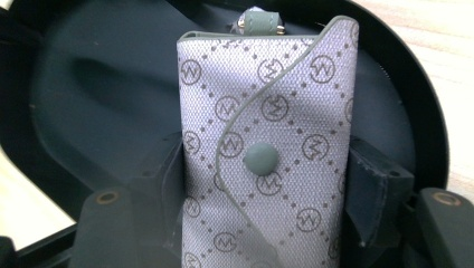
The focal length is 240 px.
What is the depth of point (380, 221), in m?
0.07
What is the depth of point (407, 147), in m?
0.10
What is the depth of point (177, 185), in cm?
7.8
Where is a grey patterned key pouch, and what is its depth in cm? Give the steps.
Pixel: (267, 85)
Endpoints: (183, 142), (348, 142)
Size in pixels = 348 - 183 = 165 px
Physical size: about 5.2 cm
Depth = focal length * physical size / size in pixels = 240 * 5.2 / 165 = 7.6 cm
